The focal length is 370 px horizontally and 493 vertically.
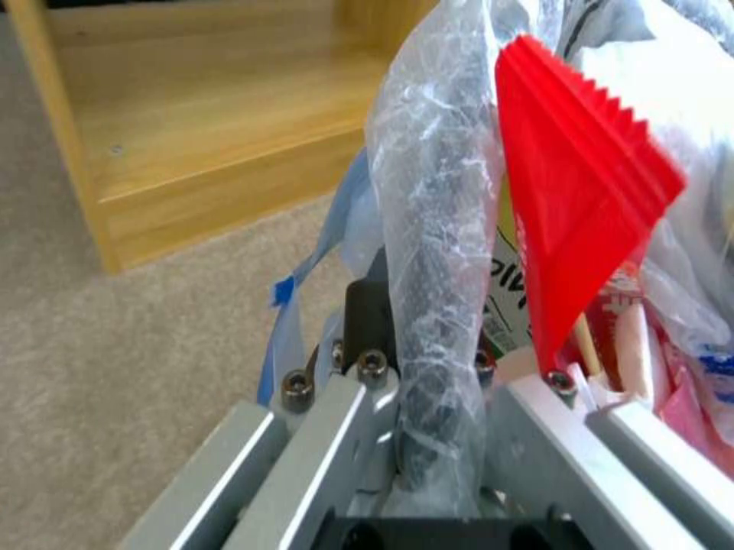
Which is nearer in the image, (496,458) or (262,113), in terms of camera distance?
(496,458)

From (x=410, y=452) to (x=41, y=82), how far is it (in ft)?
1.43

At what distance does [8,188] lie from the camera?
53.0 centimetres

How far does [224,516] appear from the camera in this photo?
0.07 m

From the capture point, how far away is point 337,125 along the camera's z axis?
2.001 feet

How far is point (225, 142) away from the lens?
535 millimetres

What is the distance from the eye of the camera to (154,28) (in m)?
0.66

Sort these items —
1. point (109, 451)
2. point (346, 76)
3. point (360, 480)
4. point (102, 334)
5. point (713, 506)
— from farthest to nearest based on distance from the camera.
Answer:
1. point (346, 76)
2. point (102, 334)
3. point (109, 451)
4. point (360, 480)
5. point (713, 506)

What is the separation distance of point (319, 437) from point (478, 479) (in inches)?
1.74

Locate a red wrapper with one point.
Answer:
[582,190]

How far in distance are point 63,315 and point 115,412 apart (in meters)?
0.13

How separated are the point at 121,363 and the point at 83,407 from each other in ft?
0.16

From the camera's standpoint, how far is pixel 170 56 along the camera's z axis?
62.5 cm

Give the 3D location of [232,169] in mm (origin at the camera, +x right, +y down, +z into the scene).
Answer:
(-192, -107, 519)

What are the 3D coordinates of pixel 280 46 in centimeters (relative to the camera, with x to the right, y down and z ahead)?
(-17.1, -32.3, 71.4)

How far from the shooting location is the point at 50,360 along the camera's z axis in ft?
1.38

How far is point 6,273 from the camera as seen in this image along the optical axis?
1.520ft

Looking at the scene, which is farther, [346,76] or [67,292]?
[346,76]
